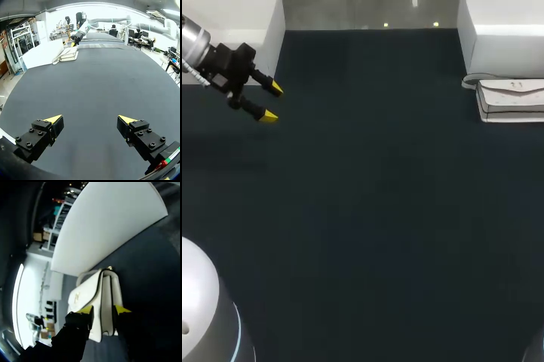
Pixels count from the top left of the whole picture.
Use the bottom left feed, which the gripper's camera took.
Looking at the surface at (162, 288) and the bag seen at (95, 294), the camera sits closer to the surface at (162, 288).
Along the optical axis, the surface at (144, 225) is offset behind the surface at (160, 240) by 3.0 cm.
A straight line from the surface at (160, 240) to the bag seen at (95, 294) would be 15.2 cm long.
